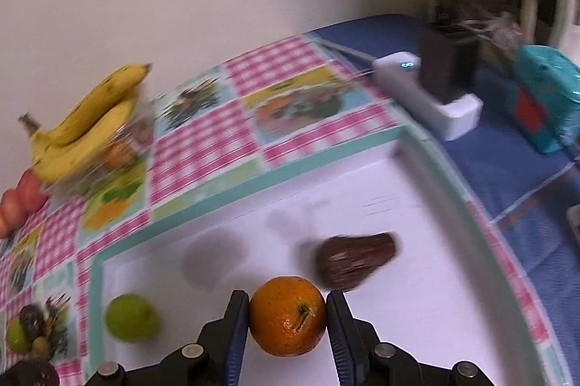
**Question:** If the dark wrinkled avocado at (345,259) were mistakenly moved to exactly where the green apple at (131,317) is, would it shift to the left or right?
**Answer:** Left.

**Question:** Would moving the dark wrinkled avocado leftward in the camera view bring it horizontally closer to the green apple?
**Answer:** Yes.

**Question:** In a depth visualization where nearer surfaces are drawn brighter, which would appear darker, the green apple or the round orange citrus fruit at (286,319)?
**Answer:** The green apple.

